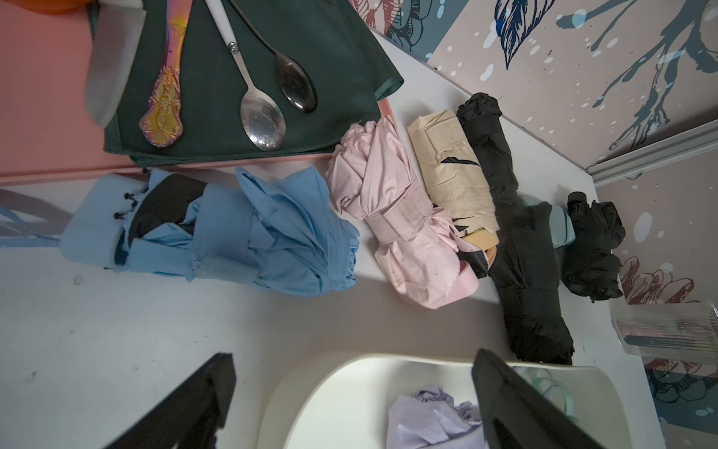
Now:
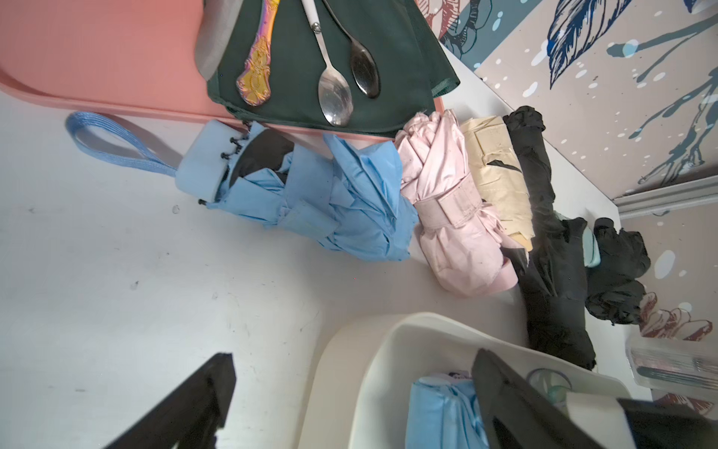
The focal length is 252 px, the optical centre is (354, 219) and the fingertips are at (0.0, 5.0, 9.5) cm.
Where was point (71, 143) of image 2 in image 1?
out of view
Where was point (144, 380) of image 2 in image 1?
out of view
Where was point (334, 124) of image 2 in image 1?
[266, 148]
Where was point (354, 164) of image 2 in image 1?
[267, 202]
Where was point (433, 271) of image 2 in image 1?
[393, 286]
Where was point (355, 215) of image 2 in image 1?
[278, 255]
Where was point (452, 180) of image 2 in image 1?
[395, 192]
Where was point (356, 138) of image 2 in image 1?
[289, 160]
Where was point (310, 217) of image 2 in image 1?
[225, 268]
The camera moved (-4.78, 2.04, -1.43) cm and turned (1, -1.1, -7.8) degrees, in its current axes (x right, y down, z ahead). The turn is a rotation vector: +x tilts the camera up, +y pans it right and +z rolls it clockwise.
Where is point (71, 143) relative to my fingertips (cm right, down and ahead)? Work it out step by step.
In image 1: out of view, so can't triangulate
Estimated depth ≈ 15.0 cm
Right of the camera ≈ -17.0 cm
Down from the camera ≈ -4.3 cm
From the fingertips = (right, down, depth) − fingertips = (-17.0, -4.3, 15.0) − (0.0, 5.0, 9.5) = (-17.0, -9.3, 5.5) cm
Is that point where the fingertips would close? no
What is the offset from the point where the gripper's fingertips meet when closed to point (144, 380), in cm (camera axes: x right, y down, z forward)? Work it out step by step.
In image 1: out of view, so can't triangulate
Estimated depth ≈ 14.3 cm
Right of the camera ≈ -12.0 cm
Down from the camera ≈ 8.6 cm
From the fingertips = (right, down, depth) − fingertips = (-12.0, 8.6, 14.3) − (0.0, 5.0, 9.5) = (-12.0, 3.6, 4.8) cm
Is that point where the fingertips would close? no
